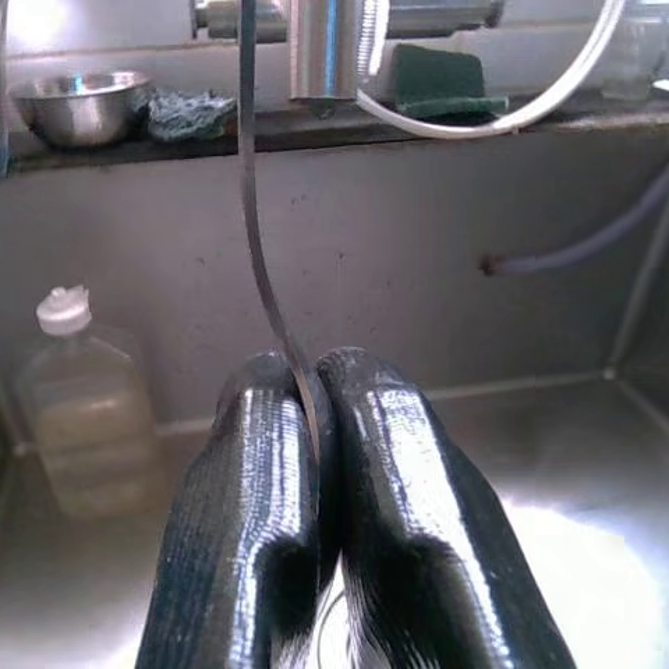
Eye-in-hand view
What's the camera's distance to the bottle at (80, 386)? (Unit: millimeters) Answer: 354 mm, roughly.
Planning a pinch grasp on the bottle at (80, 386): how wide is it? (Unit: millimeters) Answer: I'd say 78 mm.
